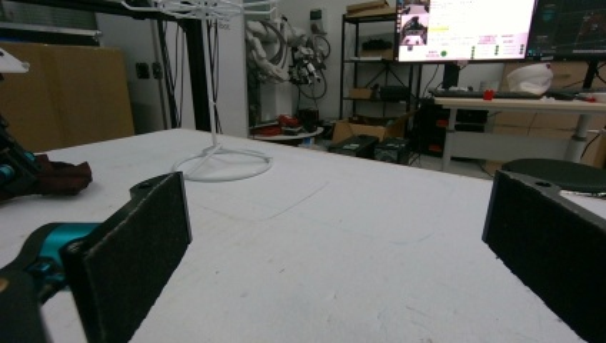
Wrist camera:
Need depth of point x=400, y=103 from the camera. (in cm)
314.9 centimetres
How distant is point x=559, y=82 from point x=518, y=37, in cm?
165.5 centimetres
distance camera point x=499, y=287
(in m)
0.197 metres
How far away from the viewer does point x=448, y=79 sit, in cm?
167.0 centimetres
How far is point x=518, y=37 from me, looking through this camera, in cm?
141.0 centimetres
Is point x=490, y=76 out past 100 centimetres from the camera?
yes
